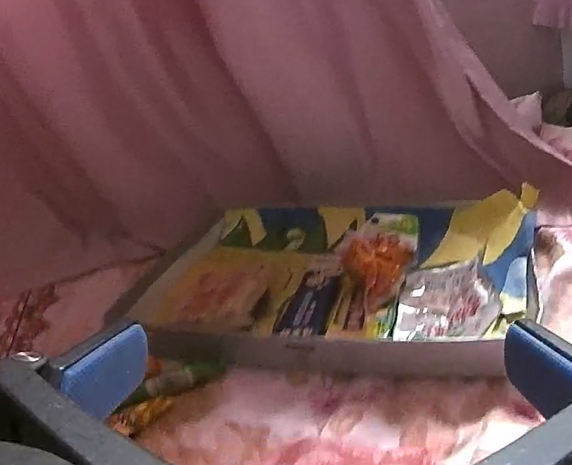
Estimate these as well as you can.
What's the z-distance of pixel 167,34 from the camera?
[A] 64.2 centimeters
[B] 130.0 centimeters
[A]
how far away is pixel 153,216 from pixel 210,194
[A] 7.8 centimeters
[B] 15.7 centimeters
[A]
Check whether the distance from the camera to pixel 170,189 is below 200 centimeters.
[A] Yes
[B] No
[A]
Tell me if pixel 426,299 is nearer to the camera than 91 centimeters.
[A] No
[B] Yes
[B]
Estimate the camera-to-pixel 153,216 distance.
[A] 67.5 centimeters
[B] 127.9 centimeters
[A]
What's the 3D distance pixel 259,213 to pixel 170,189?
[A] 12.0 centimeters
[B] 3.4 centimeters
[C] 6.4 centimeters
[A]
